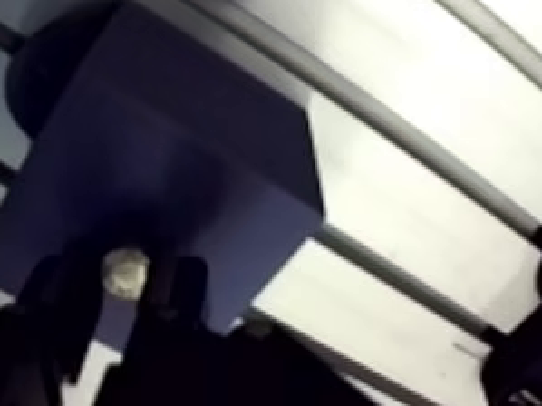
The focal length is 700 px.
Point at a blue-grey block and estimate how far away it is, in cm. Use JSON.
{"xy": [171, 162], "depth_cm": 17.4}
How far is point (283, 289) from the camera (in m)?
0.279
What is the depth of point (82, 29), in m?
0.221
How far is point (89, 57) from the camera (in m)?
0.169
